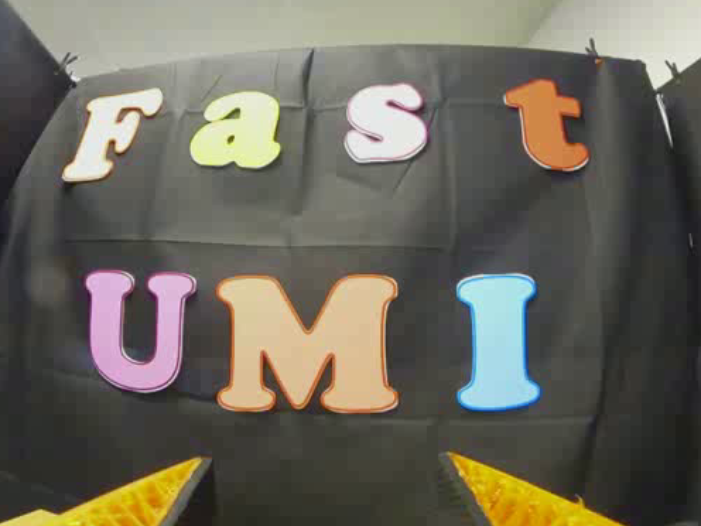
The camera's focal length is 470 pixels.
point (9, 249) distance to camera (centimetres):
101.4
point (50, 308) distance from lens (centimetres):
95.7
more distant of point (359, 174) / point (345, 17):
point (345, 17)
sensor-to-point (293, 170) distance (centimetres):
103.8
